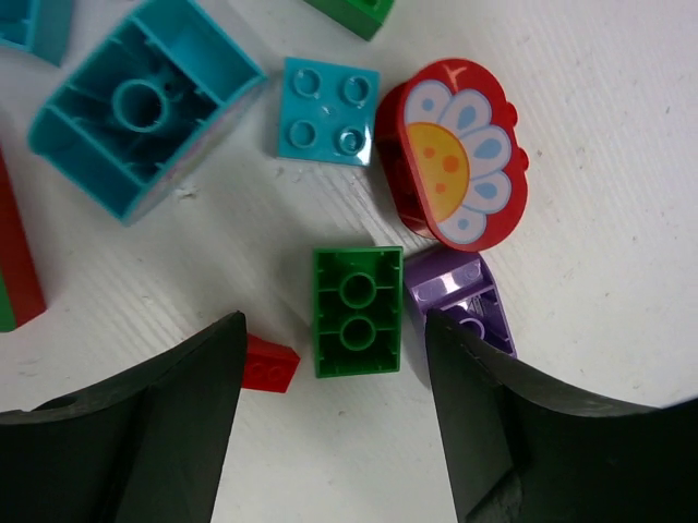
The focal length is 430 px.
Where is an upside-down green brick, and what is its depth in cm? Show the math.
Pixel: (357, 311)
Opposite edges: (357, 248), (357, 374)
Size in pixels = 374 - 248 = 126 px
Actual size ~ 4.6 cm
Distance from the camera = focal length * actual size / size in pixels = 430 * 4.6 / 126 = 15.7 cm
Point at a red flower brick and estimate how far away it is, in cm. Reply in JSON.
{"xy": [458, 147], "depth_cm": 13.9}
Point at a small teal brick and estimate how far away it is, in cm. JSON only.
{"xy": [327, 109], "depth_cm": 13.9}
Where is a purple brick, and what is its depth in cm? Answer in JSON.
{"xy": [458, 300], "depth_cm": 16.1}
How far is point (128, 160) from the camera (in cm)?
11.3
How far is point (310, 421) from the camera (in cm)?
18.3
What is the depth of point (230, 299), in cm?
16.6
